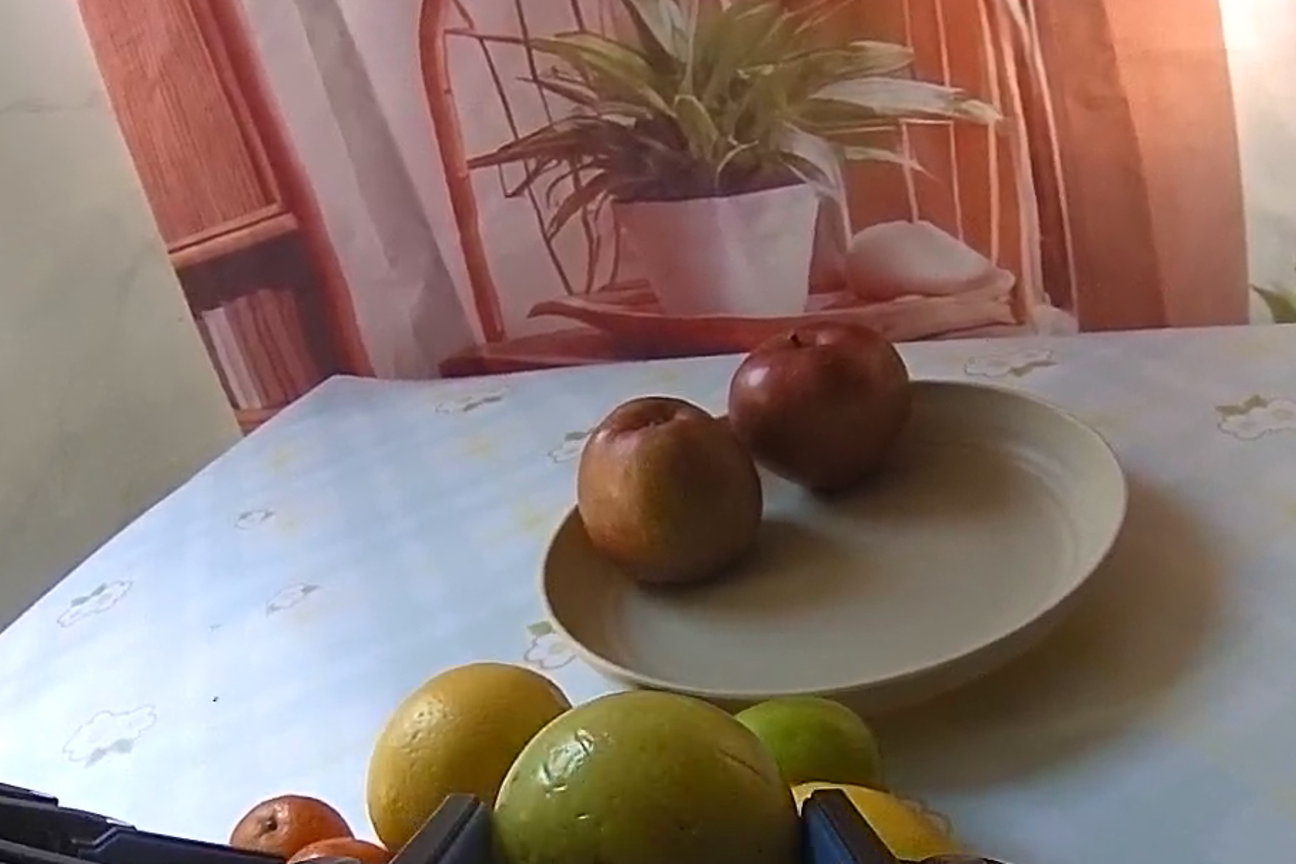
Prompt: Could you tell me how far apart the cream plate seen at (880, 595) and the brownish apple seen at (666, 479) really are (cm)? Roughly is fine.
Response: 8 cm

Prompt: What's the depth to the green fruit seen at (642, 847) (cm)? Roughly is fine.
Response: 13 cm

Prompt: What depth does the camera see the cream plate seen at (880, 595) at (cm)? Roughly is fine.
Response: 33 cm

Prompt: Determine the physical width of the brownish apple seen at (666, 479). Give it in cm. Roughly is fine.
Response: 6 cm

